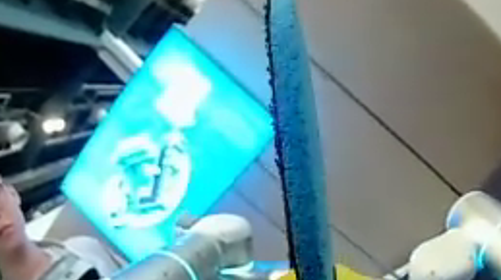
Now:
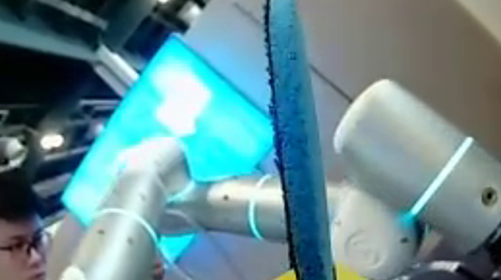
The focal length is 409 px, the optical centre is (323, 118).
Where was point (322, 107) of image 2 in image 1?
[323, 104]
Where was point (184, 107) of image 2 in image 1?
[184, 98]
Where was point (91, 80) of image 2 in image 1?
[95, 64]
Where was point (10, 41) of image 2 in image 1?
[14, 25]
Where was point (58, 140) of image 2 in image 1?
[60, 124]
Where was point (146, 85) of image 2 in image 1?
[147, 75]
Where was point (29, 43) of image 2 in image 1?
[33, 27]
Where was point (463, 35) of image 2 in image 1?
[466, 34]
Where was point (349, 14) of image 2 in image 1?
[352, 9]
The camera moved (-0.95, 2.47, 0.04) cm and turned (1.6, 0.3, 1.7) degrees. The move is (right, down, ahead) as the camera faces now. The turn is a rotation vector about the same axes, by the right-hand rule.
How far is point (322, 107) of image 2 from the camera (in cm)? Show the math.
In image 1: (323, 104)
Lens distortion: small
Corrected for the turn = (323, 104) rotated by (-1.6, -0.3, -1.7) degrees = (321, 115)
Parallax in y = 115 - 107 = 8 px, too small to triangulate
Estimated depth ≈ 199.7 cm
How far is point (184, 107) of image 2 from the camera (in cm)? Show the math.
In image 1: (184, 98)
Lens distortion: too large to triangulate
Estimated depth ≈ 166.3 cm
